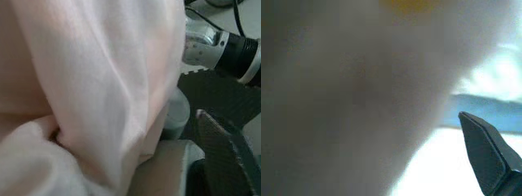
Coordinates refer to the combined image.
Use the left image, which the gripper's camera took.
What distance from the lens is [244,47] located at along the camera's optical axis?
0.33m

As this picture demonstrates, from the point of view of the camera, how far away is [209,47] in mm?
335

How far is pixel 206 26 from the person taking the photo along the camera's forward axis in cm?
33.9

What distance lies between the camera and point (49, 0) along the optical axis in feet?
0.20

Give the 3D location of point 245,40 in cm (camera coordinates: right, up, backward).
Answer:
(15.3, 7.7, -33.6)

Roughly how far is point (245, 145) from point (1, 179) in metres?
0.07

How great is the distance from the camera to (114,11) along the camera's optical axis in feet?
0.28

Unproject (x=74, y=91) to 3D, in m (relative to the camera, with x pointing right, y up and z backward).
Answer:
(-0.015, 0.002, -0.066)

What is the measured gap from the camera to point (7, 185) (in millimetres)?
63

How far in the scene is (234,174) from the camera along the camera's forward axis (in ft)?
0.26

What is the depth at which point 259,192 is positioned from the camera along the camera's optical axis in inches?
2.75

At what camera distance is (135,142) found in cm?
9.5

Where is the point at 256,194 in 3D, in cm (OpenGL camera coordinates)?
(3.4, -2.6, -6.9)
